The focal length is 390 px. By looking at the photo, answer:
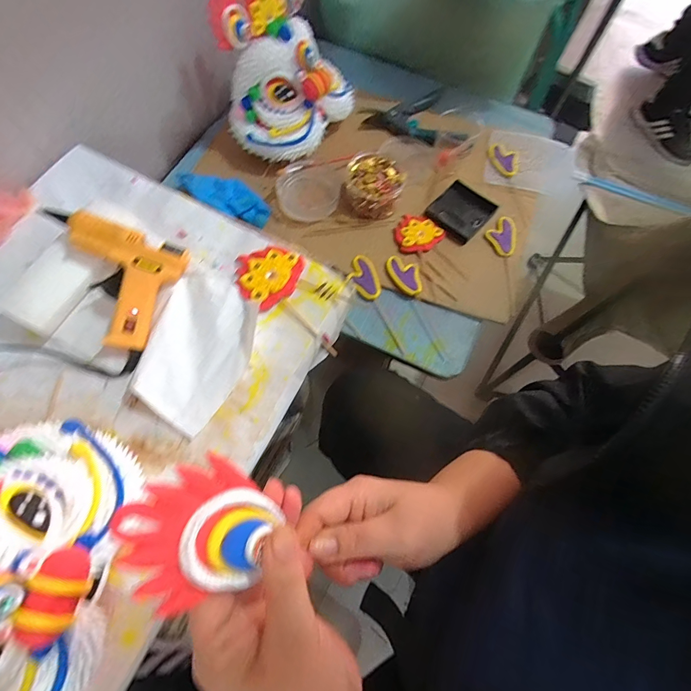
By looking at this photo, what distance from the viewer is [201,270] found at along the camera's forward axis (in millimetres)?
456

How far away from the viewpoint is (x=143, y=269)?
424 mm

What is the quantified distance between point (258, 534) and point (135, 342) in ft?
0.956

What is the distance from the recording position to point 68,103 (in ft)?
1.718

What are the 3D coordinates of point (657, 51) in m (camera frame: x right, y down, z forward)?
(1.225, -1.152, 1.544)

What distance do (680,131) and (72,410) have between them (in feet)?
6.533

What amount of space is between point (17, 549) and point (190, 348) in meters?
0.212

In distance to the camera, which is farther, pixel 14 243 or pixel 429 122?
pixel 429 122

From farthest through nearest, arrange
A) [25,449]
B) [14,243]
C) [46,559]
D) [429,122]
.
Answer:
[429,122] → [14,243] → [25,449] → [46,559]

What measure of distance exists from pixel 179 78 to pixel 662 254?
0.742 metres

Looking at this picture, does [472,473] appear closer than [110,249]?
Yes

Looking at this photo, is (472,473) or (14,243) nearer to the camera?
(472,473)

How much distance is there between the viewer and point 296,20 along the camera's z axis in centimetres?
62.6

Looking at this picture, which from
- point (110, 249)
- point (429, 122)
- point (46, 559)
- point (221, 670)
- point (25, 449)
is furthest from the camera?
point (429, 122)

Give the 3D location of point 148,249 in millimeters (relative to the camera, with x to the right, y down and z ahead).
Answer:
(-211, -103, 423)

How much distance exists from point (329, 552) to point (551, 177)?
2.544ft

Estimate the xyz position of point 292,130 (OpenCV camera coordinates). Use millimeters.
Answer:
(-89, -359, 658)

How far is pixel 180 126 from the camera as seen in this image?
2.273 feet

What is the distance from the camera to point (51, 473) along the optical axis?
1.055ft

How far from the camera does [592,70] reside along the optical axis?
2.122 m

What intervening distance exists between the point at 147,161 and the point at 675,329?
2.756ft

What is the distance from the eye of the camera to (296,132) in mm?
660

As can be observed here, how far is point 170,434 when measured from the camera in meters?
0.395
